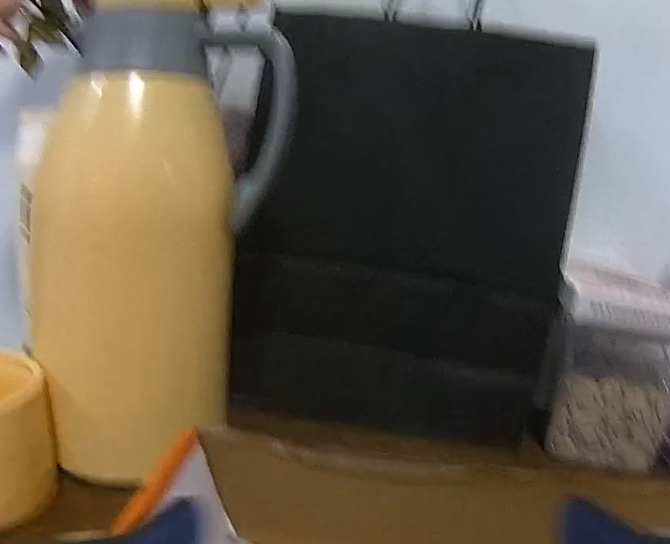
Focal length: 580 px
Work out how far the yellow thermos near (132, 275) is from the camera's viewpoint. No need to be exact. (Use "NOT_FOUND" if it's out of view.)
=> Approx. 32 cm
